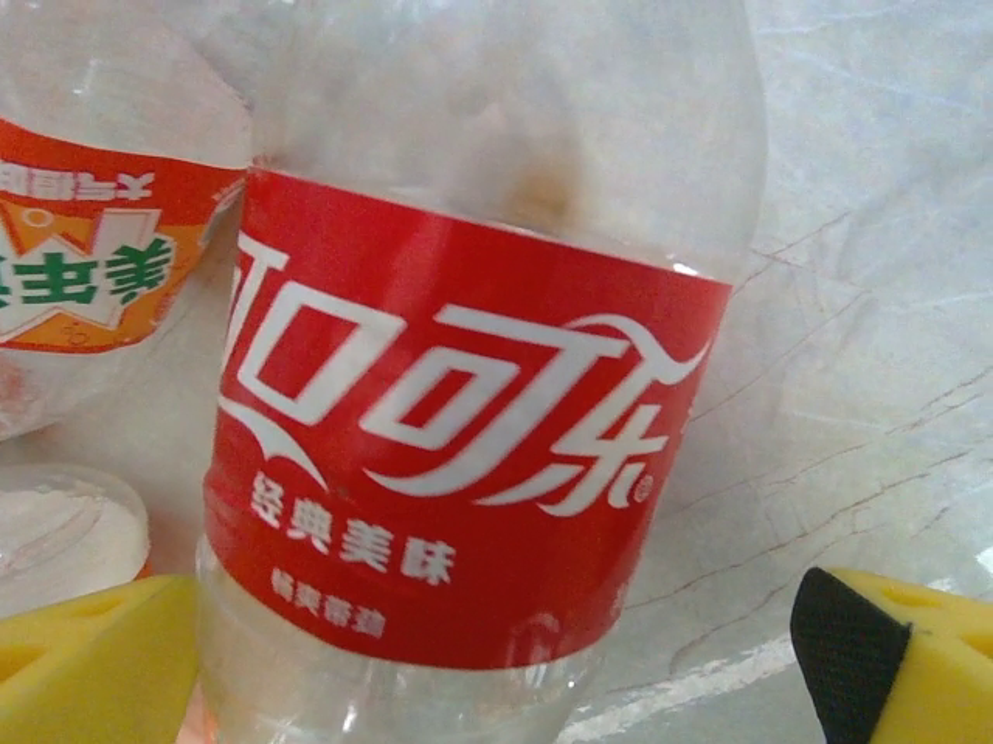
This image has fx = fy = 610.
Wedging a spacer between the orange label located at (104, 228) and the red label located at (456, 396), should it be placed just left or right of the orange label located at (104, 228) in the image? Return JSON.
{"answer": "right"}
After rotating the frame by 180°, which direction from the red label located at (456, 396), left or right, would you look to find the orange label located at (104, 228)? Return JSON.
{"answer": "right"}
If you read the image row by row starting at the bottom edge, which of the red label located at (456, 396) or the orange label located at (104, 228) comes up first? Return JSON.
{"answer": "the red label"}
